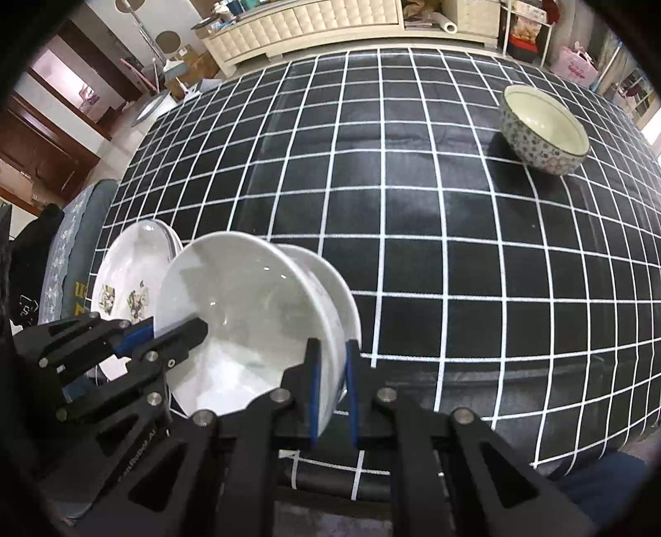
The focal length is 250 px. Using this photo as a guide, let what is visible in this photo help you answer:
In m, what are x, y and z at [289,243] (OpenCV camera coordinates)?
(-0.035, -0.032, 0.214)

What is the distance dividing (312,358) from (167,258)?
0.198m

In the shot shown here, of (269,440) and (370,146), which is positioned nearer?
(269,440)

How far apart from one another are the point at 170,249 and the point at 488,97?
15.62 inches

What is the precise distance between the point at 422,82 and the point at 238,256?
0.310m

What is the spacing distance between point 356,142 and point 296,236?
11.5 centimetres

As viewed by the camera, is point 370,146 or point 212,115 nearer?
point 370,146

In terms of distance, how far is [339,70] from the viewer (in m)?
0.274

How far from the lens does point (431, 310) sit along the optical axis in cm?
17.3

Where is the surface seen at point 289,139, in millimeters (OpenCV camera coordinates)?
(-46, -158, 250)

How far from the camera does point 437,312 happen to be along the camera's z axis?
0.172m

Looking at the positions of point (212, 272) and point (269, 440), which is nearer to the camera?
point (269, 440)

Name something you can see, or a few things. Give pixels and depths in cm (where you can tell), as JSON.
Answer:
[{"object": "patterned bowl", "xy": [541, 132]}, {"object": "large white bowl", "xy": [244, 314], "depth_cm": 15.1}, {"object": "table", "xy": [413, 207], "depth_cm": 19.5}]

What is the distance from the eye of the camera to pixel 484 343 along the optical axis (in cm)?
15.7

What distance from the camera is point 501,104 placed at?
0.152 m

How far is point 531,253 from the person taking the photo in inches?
6.34

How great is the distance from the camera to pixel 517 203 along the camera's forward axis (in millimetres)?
173

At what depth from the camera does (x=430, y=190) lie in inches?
7.70
